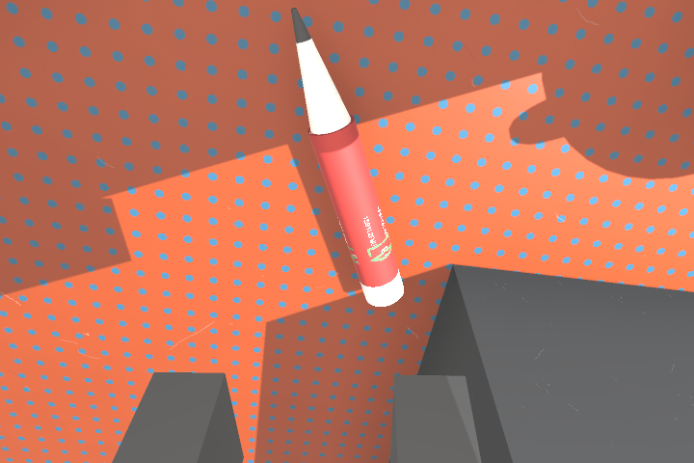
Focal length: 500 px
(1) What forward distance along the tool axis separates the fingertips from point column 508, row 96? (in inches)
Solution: 4.4 in.
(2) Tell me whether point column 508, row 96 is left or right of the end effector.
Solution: Right.
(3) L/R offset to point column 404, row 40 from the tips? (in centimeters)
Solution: Right: 2.0 cm.
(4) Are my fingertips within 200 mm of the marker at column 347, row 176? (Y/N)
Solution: Y.
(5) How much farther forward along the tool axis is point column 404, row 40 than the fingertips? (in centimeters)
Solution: 10.9 cm.
